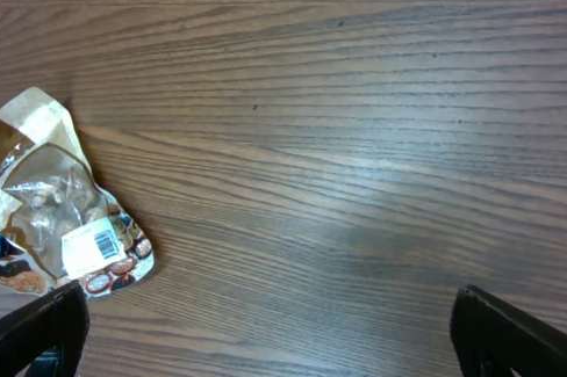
* **the white barcode label seen at (91, 244) physical width:** 0.05 m
* **the white barcode label seen at (91, 244) depth:** 0.32 m
